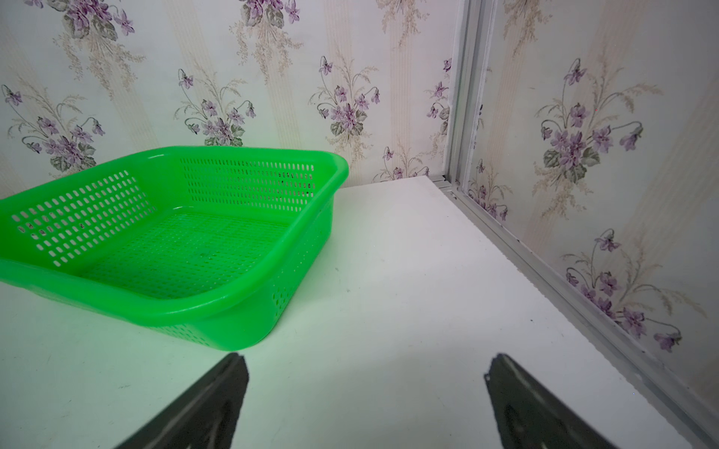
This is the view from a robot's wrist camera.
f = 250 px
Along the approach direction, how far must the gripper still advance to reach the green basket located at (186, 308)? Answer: 0.050 m ahead.
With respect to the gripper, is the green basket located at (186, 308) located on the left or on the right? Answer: My answer: left.
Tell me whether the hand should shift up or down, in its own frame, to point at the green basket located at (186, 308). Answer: Move down.
